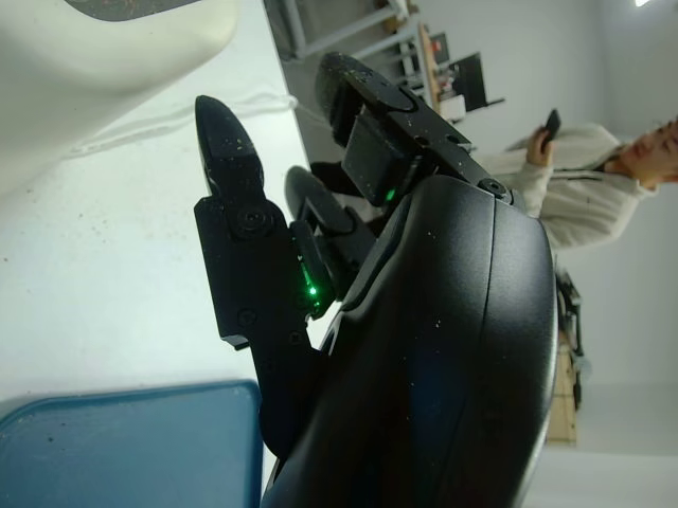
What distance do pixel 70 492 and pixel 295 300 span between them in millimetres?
246

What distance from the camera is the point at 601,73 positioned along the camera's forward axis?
2888 mm

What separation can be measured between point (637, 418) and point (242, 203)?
4.233 m

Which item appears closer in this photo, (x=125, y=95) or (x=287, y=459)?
(x=287, y=459)

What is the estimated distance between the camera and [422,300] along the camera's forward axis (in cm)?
6.3

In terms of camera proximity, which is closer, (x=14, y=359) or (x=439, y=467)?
(x=439, y=467)

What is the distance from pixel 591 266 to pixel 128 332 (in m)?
3.698

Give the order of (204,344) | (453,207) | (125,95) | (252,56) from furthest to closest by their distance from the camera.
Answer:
1. (252,56)
2. (204,344)
3. (125,95)
4. (453,207)

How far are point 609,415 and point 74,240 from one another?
4218 millimetres

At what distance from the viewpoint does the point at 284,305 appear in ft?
0.248

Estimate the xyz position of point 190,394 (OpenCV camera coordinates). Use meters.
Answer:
(-0.121, 0.129, 0.280)

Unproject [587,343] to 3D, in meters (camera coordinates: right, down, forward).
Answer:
(2.482, 0.907, 3.004)

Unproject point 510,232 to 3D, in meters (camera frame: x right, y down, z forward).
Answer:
(0.042, -0.004, 0.073)

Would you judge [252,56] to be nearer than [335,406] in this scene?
No

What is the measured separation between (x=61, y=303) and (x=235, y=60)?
340mm

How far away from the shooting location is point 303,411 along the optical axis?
68mm

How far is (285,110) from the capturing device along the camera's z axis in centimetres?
49.3

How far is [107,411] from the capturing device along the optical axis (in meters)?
0.225

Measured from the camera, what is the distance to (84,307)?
22.2 centimetres

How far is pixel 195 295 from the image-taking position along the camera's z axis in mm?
299

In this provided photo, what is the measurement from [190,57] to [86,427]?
24.3 cm

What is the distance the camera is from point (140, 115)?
0.276m

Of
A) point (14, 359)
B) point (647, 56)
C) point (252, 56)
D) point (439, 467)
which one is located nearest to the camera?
point (439, 467)
